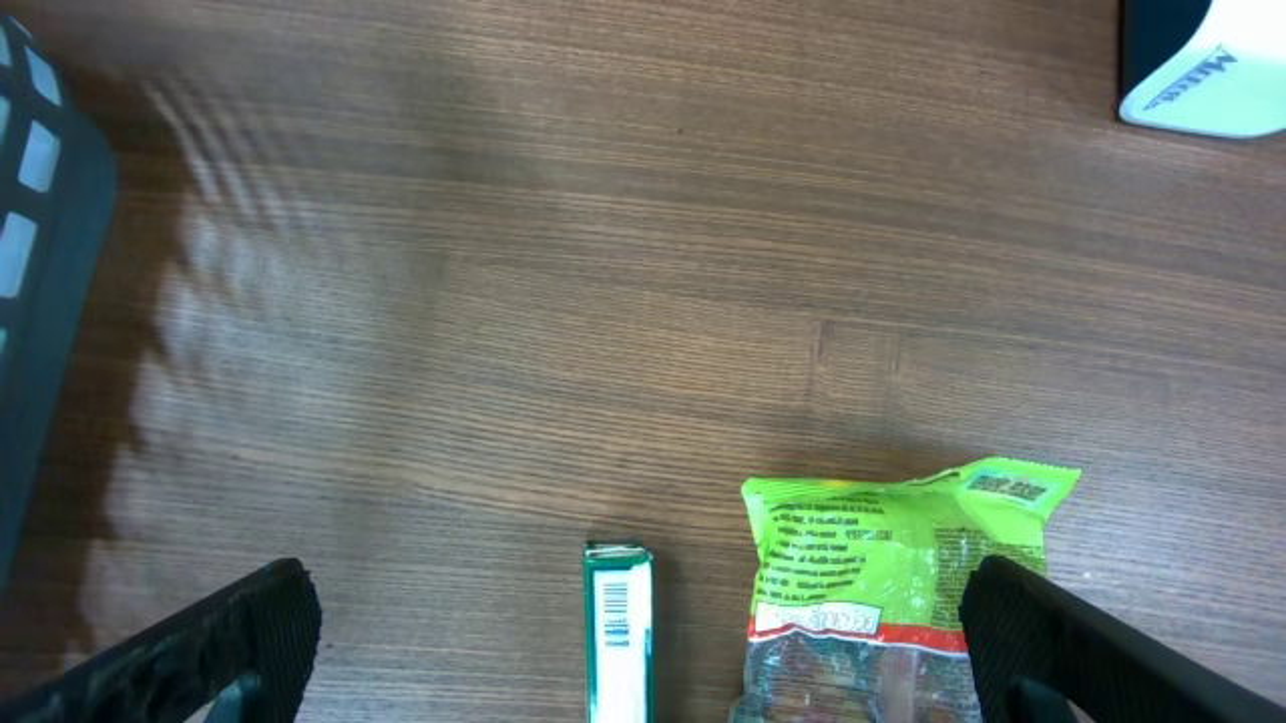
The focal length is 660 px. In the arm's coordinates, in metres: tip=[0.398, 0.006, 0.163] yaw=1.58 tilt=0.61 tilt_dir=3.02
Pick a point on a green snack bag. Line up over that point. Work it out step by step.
Green snack bag: at (873, 549)
Going straight down, the gripper lands at: (601, 506)
Error right in the image ≈ 0.099 m
Error up in the image ≈ -0.013 m
Image right, in the arm's axes = (cos(yaw), sin(yaw)) = (cos(1.58), sin(1.58)) = (-0.009, 1.000)
Image up, in the arm's axes = (-sin(yaw), cos(yaw)) = (-1.000, -0.009)
Move = error right × image right + error up × image up = 0.099 × (-0.009, 1.000) + (-0.013) × (-1.000, -0.009) = (0.012, 0.099) m
Target = tip + move = (0.398, 0.006) + (0.012, 0.099) = (0.410, 0.105) m
Length of the move = √(0.012² + 0.099²) = 0.100 m
Lined up before moving (within 0.02 m)? 0.100 ≥ 0.02, so no
